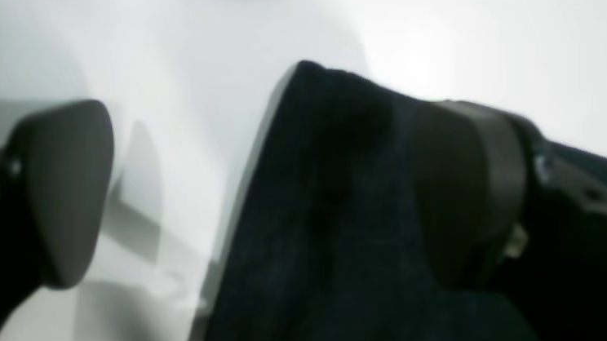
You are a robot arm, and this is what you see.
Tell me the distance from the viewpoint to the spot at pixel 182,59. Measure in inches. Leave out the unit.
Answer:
5.4
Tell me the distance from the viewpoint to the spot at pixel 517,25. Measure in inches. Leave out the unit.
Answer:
5.7
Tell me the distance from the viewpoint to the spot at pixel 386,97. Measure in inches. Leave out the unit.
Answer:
5.6
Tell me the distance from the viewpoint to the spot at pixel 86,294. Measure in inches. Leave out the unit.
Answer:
5.7
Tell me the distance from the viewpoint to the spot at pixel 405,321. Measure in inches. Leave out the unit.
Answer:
6.1
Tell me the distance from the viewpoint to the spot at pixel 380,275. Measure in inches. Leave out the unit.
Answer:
5.9
